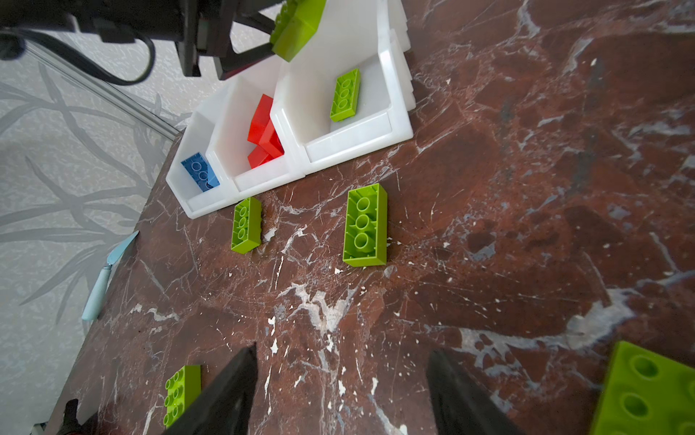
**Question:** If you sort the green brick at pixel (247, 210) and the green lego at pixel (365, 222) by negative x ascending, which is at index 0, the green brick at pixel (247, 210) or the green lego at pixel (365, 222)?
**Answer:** the green lego

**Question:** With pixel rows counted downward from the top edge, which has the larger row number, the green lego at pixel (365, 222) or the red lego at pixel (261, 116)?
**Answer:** the green lego

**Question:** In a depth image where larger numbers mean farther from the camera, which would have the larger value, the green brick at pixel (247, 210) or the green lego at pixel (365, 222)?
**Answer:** the green brick

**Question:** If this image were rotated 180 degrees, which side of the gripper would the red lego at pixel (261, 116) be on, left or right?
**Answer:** right

